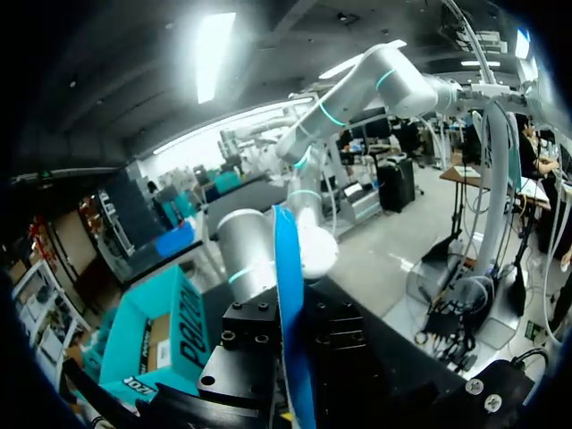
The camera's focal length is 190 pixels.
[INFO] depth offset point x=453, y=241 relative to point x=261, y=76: -2.6 meters
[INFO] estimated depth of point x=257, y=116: 4.6 meters
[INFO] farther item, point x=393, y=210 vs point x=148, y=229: point x=393, y=210
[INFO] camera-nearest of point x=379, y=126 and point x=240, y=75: point x=379, y=126
